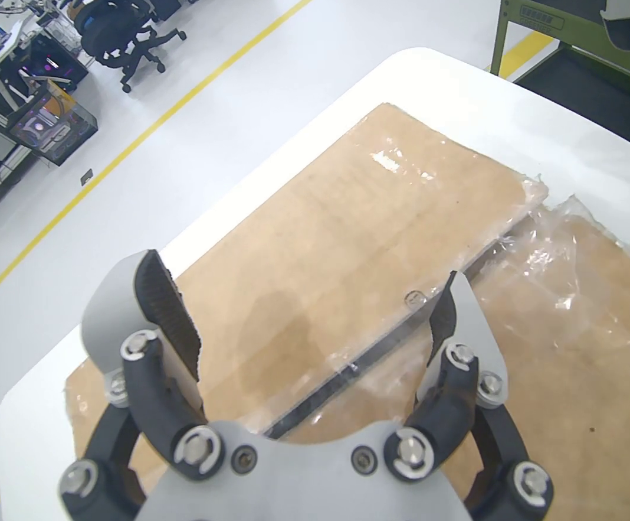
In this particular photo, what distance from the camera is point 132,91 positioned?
2.190m

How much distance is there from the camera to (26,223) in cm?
199.2

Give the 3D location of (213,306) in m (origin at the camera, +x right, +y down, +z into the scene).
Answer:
(-0.066, 0.030, 0.180)

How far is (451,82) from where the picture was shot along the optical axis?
38.5 cm

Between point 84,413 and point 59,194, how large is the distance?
2557mm

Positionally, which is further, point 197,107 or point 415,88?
point 197,107

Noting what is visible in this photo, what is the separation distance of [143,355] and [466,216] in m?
0.152

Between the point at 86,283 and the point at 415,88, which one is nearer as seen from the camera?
the point at 415,88

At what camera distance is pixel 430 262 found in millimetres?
144

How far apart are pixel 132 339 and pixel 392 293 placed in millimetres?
114

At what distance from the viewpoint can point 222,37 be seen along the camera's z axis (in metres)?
2.005

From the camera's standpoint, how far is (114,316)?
0.264 ft

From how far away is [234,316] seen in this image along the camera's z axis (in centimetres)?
17.1

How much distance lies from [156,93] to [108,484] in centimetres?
261.7

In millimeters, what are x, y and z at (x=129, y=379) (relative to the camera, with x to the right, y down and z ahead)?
(-48, 31, 70)

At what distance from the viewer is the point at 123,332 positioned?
0.263ft

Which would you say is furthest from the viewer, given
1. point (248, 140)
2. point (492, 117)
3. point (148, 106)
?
point (148, 106)

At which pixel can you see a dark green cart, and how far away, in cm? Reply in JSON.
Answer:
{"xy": [535, 11], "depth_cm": 58.5}
